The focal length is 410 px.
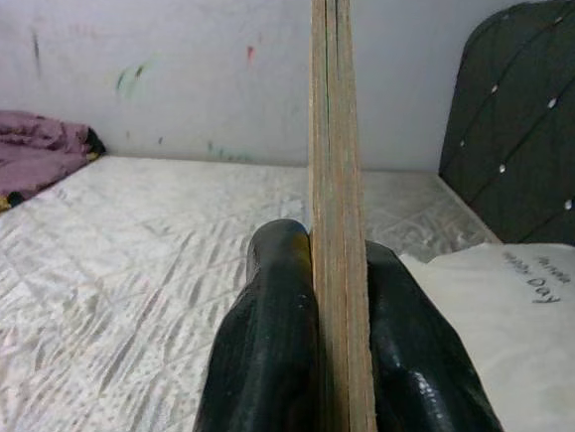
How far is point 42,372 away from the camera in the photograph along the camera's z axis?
59.6 cm

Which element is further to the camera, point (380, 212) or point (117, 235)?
point (380, 212)

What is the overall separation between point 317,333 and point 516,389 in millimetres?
498

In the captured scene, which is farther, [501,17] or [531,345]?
[501,17]

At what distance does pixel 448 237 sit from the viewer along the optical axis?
1042 mm

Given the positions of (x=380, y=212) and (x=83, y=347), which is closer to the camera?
(x=83, y=347)

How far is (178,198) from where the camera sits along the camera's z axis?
47.22 inches

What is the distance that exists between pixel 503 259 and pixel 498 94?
24.39 inches

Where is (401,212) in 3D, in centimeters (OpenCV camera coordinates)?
(33.5, -1.2, 118.1)

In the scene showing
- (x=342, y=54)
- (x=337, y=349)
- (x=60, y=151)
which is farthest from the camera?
(x=60, y=151)

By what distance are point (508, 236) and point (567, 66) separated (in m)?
0.40

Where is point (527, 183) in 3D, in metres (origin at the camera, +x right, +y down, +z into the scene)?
(0.560, -0.076, 0.927)

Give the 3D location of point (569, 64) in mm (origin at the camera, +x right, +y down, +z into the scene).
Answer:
(578, -311, 818)

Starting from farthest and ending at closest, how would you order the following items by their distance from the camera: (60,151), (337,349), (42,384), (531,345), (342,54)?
(60,151) > (42,384) > (531,345) > (342,54) > (337,349)

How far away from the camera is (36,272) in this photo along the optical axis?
0.83 m

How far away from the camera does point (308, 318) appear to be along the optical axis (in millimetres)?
64

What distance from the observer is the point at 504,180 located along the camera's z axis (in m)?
1.02

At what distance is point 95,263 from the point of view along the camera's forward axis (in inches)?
34.10

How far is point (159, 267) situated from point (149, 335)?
0.689 ft

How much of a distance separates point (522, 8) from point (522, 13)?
0.06m

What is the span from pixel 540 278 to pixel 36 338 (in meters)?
0.79

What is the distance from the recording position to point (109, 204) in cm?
114.5

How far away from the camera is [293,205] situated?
1.19 meters
